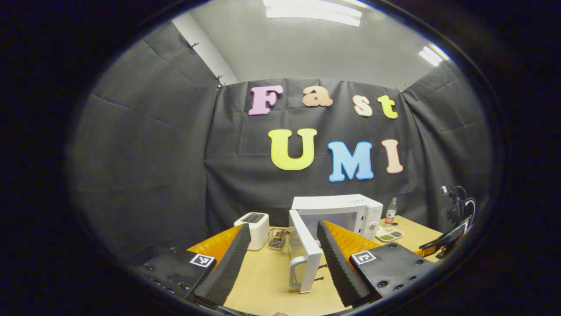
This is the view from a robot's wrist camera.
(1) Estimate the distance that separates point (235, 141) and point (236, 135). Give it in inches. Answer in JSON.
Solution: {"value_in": 2.5}
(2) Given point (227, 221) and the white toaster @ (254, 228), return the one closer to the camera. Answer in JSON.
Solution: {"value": "white toaster @ (254, 228)"}
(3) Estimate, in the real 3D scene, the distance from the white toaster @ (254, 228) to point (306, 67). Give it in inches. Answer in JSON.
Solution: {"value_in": 112.7}
